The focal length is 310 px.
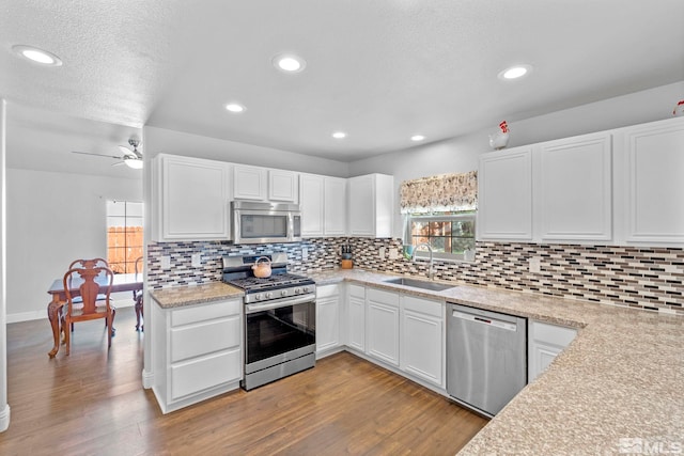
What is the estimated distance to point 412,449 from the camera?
216 cm

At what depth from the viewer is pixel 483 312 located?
8.14 ft

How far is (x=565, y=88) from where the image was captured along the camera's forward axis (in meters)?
2.22

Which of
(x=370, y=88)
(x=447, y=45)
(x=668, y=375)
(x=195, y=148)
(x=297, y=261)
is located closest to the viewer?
(x=668, y=375)

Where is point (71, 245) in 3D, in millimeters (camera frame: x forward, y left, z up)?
(5547, 4790, -302)

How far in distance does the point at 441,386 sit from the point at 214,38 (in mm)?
3073

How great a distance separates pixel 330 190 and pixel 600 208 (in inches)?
109

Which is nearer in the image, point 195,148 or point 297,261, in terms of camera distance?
point 195,148

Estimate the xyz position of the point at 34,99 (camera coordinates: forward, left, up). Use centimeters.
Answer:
(238, 233, 97)

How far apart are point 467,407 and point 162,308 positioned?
263 centimetres

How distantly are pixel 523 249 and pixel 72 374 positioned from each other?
4.67 meters

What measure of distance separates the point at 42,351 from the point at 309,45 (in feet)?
15.8

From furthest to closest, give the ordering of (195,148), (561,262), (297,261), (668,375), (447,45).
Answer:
(297,261) → (195,148) → (561,262) → (447,45) → (668,375)

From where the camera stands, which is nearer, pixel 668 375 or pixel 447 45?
pixel 668 375

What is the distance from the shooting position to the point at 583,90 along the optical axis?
2.26 metres

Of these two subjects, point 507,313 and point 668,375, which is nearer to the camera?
point 668,375

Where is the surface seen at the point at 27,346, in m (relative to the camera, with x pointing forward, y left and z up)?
(4.02, 4.03, -1.52)

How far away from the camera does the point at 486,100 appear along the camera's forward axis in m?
2.45

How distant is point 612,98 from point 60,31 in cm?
358

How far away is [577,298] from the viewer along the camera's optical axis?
2.57 metres

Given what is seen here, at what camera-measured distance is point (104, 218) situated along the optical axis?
229 inches

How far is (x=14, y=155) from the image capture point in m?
4.30

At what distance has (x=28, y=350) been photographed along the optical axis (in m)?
3.88
